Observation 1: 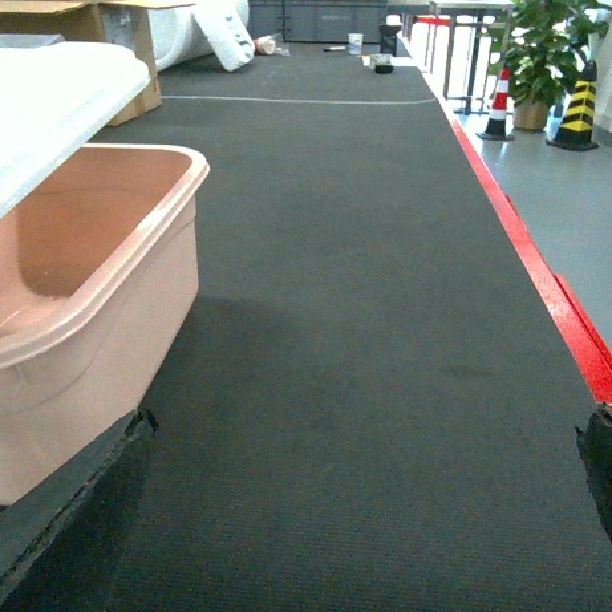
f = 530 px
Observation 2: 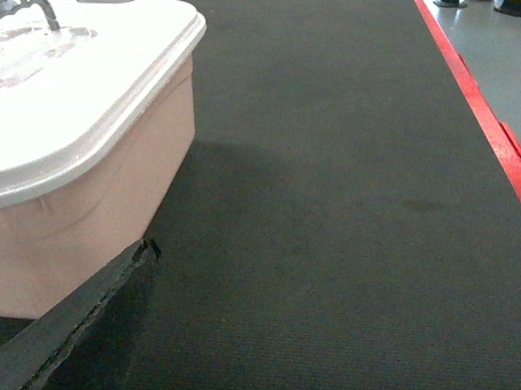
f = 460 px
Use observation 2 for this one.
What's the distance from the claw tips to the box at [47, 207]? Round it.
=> 22cm
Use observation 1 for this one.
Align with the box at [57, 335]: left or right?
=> left
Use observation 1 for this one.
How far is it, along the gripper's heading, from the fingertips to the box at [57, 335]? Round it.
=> 13cm
